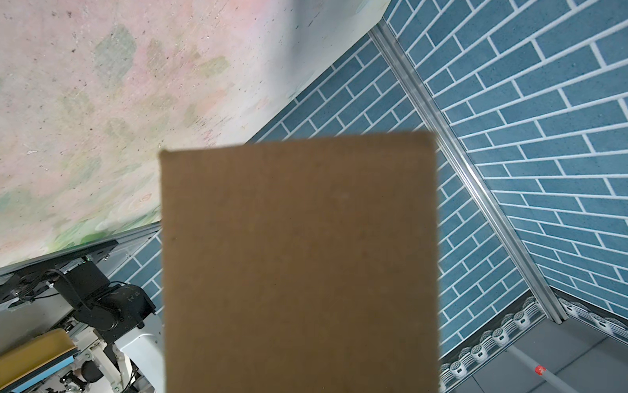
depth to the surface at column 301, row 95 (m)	0.74
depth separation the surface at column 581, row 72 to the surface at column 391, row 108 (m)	0.34
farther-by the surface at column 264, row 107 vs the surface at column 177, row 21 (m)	0.35
